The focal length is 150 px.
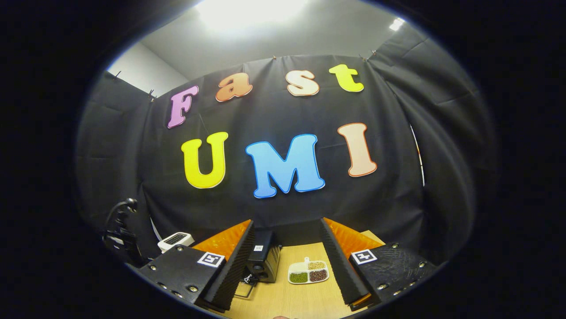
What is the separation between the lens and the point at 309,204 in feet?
2.11

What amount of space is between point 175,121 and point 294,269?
1.10 metres

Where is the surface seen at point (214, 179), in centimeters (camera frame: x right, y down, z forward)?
(-35.4, 9.7, 65.0)

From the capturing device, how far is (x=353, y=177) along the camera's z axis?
0.63 metres

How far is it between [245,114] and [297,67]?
1.573ft

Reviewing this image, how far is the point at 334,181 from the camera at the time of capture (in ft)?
2.09

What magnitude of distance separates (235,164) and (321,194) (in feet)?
1.45

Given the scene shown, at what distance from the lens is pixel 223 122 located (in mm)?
665

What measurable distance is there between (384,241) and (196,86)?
1.66 meters

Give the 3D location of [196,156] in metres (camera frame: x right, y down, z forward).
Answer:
(-0.475, -0.040, 0.657)

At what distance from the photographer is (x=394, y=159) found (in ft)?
1.97

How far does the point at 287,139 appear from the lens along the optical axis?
0.65 m

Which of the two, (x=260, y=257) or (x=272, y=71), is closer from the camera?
(x=260, y=257)

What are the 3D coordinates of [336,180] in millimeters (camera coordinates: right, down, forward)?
(249, 93, 636)

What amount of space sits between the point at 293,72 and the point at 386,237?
125.4 cm

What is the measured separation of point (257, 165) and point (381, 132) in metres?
0.68

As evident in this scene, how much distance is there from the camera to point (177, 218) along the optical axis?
1.968 ft

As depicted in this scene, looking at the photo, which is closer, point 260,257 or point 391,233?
point 260,257

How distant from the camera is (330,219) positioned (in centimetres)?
63.4

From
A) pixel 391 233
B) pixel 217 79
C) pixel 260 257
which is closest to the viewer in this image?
pixel 260 257

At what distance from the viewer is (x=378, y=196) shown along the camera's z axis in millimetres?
613

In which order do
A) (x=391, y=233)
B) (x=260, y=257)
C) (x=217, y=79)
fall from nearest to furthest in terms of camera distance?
(x=260, y=257)
(x=391, y=233)
(x=217, y=79)

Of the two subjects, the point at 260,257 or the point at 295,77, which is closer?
the point at 260,257
